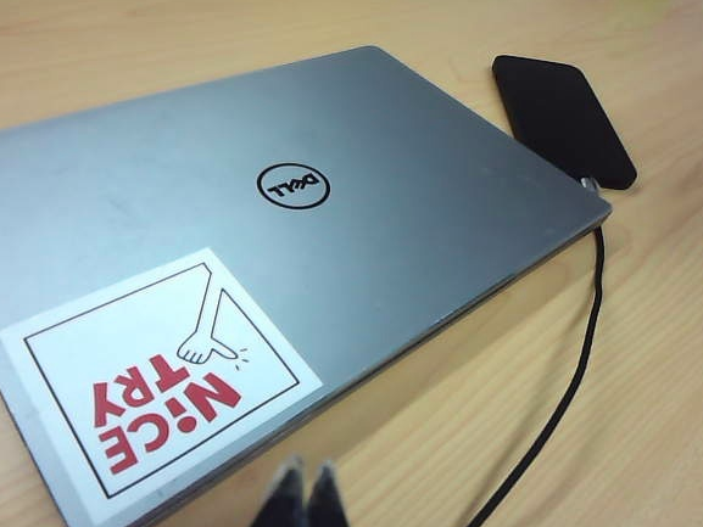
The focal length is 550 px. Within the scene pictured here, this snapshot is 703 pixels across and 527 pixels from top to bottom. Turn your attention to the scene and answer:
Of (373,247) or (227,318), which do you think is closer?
(227,318)

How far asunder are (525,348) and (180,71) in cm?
31.3

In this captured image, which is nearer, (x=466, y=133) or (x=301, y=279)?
(x=301, y=279)

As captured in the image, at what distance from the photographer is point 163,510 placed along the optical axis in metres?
0.186

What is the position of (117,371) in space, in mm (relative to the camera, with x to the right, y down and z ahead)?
(-88, 41, 211)

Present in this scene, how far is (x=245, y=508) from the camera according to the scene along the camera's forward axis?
203 mm

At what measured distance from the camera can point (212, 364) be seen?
22.0 centimetres

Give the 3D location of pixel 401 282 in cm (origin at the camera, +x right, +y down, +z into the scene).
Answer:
(2.4, 0.9, 26.7)

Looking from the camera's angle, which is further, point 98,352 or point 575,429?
point 575,429

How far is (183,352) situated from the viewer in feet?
0.726

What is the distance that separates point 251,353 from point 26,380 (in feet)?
0.264

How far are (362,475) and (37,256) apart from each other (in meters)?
0.167

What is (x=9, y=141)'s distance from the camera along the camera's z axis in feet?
0.963

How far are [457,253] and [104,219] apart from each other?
0.574ft

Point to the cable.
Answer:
(570, 394)

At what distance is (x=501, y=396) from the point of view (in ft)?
0.832

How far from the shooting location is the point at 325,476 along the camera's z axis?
0.205m

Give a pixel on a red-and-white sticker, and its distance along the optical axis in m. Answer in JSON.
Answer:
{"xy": [161, 382], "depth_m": 0.211}

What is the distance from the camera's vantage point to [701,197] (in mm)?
397
